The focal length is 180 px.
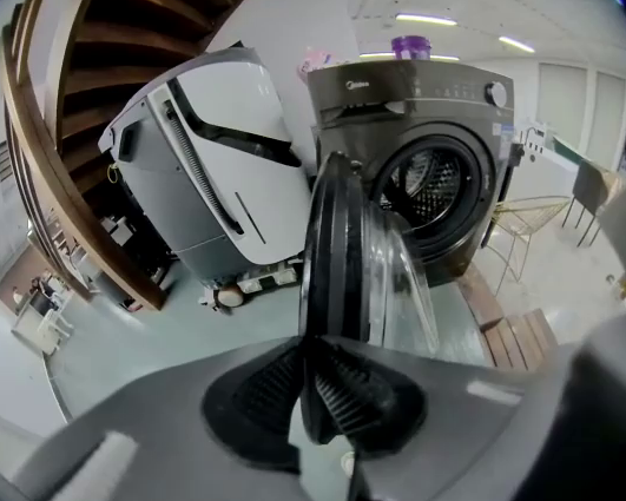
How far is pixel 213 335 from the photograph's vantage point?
0.83 metres

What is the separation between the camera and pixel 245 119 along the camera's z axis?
1.469 ft

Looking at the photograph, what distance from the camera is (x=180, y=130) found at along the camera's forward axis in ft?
1.29

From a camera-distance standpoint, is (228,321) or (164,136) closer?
(164,136)

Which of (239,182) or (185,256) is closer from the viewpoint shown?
(239,182)

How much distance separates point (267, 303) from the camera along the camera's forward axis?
91.6cm

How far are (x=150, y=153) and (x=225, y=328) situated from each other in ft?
2.86

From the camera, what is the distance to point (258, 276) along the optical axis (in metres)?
0.85

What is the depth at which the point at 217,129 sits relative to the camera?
0.43 meters

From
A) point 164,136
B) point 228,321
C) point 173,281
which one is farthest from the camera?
point 173,281

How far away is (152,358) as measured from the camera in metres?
0.75

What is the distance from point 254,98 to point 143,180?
0.48 metres

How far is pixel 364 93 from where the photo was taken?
11.84 inches

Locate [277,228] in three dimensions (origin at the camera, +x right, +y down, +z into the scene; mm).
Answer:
(-138, -88, 679)

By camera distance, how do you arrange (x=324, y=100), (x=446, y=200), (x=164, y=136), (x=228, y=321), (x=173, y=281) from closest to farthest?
(x=324, y=100) < (x=164, y=136) < (x=446, y=200) < (x=228, y=321) < (x=173, y=281)

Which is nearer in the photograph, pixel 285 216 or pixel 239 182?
pixel 239 182

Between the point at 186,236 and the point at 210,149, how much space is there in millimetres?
365

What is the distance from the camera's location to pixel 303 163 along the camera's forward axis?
65.8 cm

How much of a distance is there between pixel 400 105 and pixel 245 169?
468 millimetres

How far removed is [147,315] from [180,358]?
1.978 feet

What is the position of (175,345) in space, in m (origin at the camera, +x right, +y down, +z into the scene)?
(-0.813, 0.576, 0.807)

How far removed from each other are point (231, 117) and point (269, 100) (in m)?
0.14

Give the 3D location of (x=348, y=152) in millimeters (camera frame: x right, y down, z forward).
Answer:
(89, -239, 400)
